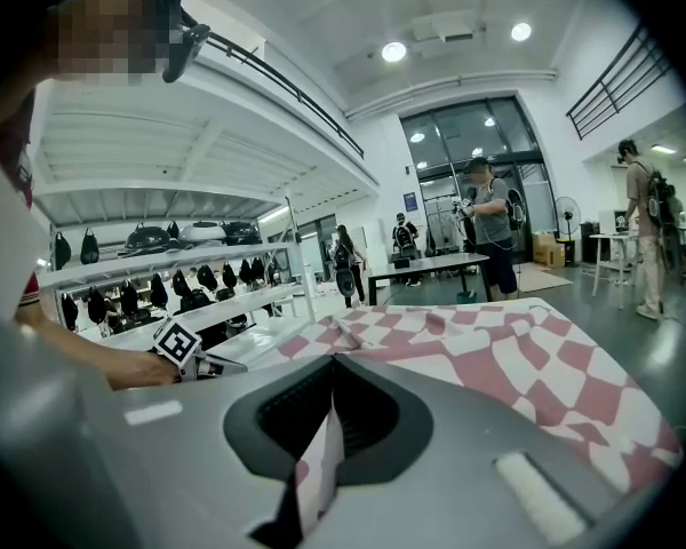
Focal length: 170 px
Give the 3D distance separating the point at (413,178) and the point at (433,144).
127.8cm
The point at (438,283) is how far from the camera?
348.9cm
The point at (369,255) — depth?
429.2cm
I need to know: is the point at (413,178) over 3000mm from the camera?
yes
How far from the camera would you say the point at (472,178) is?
134.2cm
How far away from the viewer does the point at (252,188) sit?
299.5cm
